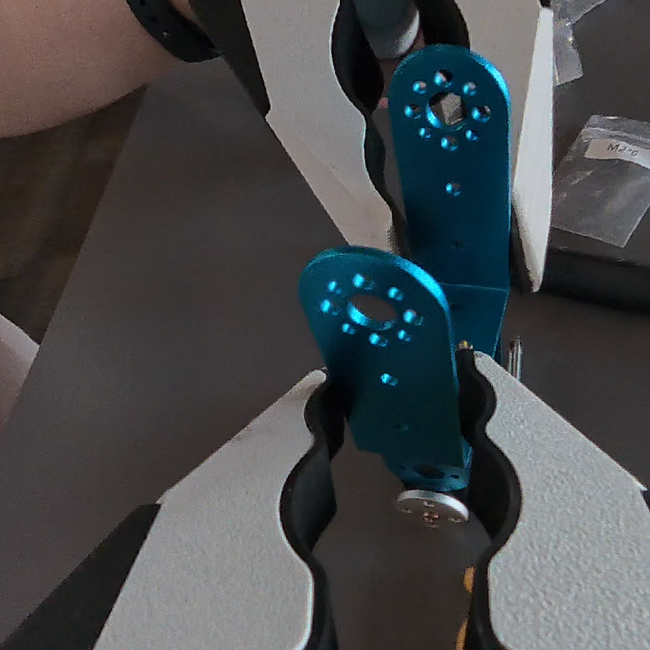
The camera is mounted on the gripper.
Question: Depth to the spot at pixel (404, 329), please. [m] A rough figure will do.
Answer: approx. 0.11 m

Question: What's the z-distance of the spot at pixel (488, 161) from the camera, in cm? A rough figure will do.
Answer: approx. 14 cm

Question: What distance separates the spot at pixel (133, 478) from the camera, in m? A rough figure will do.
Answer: approx. 0.22 m

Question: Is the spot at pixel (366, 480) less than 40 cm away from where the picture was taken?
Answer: yep

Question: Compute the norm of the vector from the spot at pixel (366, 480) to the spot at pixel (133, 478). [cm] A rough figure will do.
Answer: approx. 8 cm

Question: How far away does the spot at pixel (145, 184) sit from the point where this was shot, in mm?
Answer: approx. 324 mm

